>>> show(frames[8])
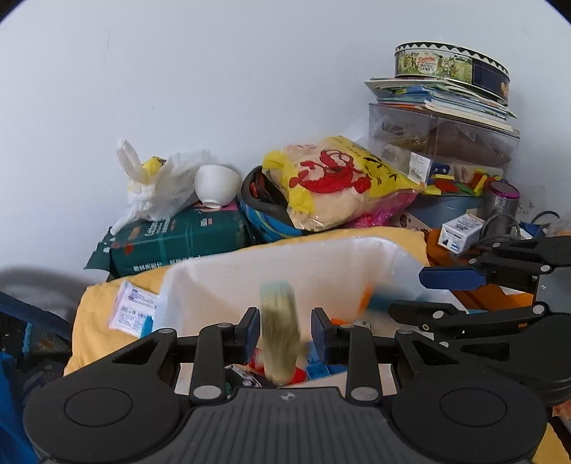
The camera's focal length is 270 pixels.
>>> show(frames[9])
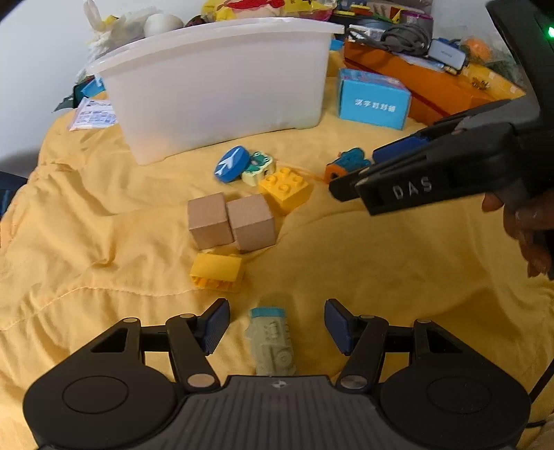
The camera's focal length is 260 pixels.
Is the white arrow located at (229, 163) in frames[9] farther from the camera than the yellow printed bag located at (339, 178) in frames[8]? Nope
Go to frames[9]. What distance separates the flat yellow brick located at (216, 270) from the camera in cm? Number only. 16.0
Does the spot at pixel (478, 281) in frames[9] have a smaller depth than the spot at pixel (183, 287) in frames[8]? Yep
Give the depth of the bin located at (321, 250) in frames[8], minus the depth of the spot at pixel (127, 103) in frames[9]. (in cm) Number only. 10.8
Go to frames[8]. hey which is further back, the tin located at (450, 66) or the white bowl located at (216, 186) white bowl
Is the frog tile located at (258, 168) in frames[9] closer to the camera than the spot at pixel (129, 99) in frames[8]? Yep
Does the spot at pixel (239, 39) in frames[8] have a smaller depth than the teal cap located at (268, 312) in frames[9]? Nope
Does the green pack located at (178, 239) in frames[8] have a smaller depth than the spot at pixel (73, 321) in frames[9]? Nope
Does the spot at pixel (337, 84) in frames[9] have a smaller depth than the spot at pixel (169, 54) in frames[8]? Yep
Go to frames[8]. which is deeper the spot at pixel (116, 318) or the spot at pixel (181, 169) spot at pixel (181, 169)
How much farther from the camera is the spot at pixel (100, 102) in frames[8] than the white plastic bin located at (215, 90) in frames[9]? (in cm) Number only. 18.1
